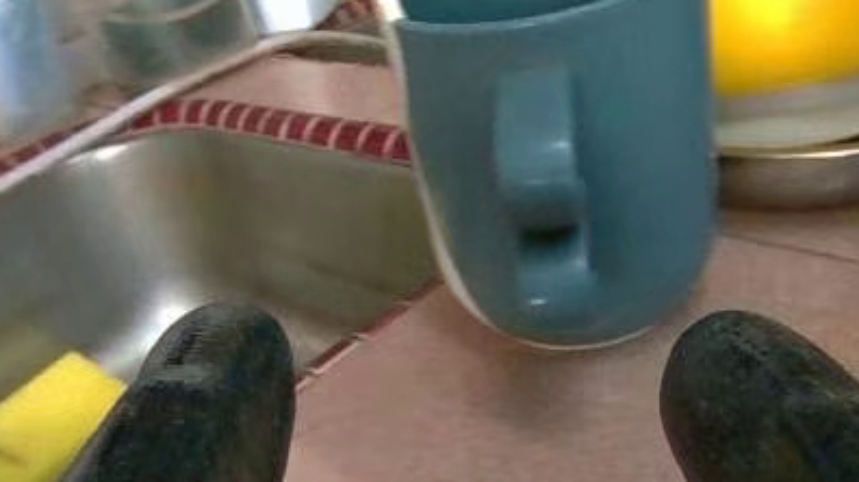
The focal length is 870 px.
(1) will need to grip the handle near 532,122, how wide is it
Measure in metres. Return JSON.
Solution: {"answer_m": 0.016}
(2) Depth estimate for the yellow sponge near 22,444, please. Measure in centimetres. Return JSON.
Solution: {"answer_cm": 49.3}
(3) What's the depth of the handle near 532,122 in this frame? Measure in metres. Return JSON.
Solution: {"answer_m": 0.181}
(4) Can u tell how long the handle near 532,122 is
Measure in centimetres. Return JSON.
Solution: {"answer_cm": 5.4}
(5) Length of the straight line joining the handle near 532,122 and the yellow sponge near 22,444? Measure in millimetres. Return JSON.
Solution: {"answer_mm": 416}
